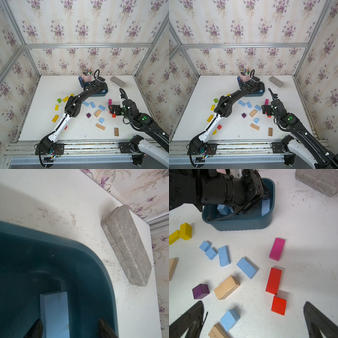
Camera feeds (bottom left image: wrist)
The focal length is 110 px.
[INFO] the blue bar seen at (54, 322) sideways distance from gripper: left: 17 millimetres
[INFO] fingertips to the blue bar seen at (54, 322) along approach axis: 13 millimetres
